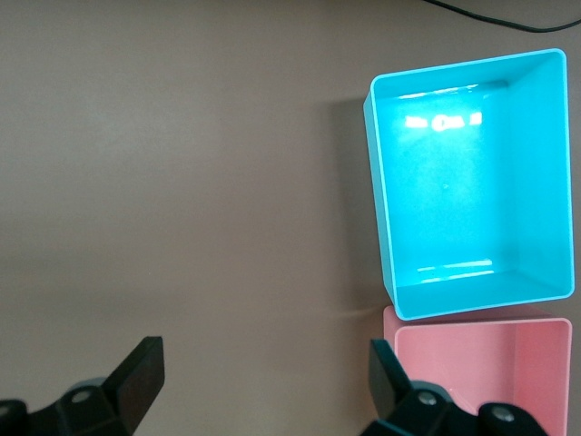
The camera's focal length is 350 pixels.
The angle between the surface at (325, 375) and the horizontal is 0°.
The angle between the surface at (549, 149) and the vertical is 2°.
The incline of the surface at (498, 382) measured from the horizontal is 0°.
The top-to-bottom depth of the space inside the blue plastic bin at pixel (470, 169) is 10.1 centimetres.
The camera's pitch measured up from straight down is 6°.
